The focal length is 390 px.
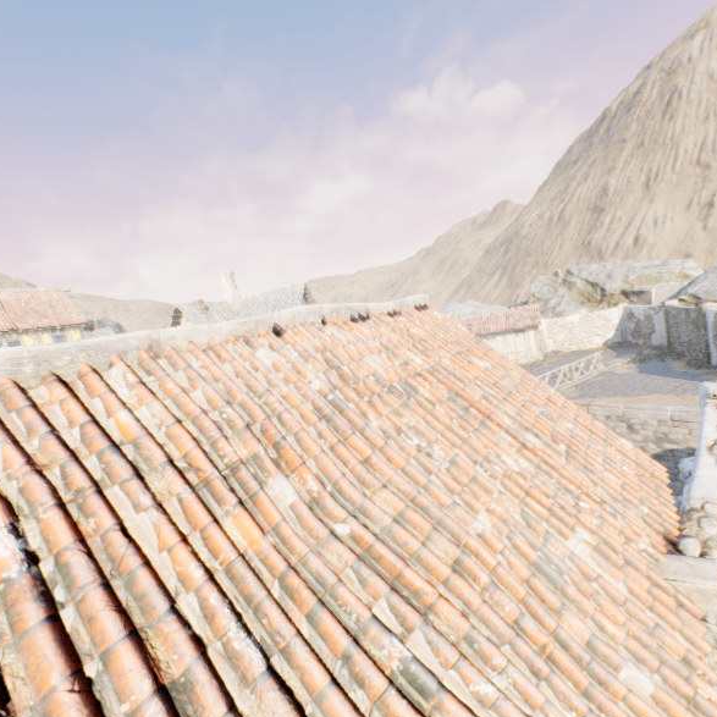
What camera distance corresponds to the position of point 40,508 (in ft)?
5.33

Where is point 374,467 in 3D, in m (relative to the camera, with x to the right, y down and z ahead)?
(0.11, 0.79, 2.81)

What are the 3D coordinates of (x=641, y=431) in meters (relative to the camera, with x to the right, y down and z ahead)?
(11.92, 3.12, 16.50)

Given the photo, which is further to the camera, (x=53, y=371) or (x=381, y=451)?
(x=381, y=451)

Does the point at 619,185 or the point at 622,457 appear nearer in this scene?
the point at 622,457

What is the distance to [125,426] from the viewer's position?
84.8 inches

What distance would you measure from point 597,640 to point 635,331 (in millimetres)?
34781

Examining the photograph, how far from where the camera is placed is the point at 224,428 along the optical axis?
8.17 ft

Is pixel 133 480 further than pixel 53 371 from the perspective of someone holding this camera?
No

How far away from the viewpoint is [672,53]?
2938 inches

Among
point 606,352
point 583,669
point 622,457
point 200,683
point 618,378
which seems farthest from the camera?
point 606,352

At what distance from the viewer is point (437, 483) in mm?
3009

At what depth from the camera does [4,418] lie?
6.30 feet

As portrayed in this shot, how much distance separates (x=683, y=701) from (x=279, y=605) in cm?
262

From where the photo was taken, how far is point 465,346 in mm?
5961

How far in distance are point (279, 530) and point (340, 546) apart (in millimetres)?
345

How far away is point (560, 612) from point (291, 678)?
1820mm

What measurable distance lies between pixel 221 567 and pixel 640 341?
36055mm

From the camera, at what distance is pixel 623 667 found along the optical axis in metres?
2.31

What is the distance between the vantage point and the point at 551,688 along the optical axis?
2.02 metres

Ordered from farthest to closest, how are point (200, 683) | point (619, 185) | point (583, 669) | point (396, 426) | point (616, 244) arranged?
point (619, 185), point (616, 244), point (396, 426), point (583, 669), point (200, 683)

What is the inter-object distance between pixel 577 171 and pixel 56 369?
97309 mm

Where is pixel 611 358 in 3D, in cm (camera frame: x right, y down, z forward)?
(1764, 7, 2751)
